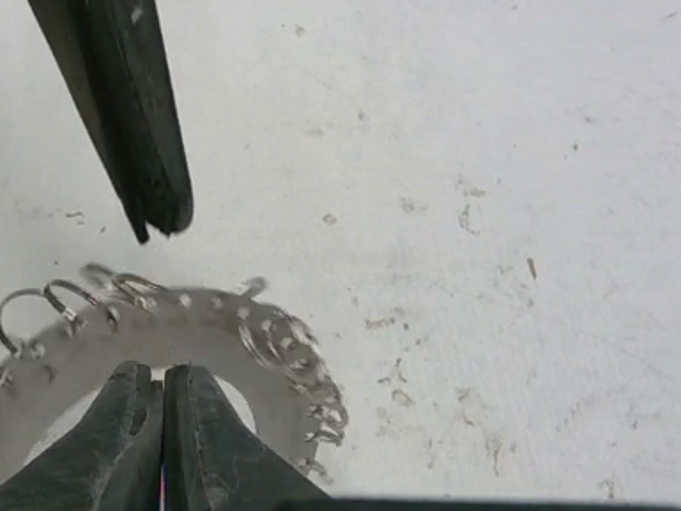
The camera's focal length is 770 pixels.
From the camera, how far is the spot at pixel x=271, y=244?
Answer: About 38.9 centimeters.
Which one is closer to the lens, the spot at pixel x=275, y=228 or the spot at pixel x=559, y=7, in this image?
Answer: The spot at pixel x=275, y=228.
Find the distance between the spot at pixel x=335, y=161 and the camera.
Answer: About 42.9 centimeters.
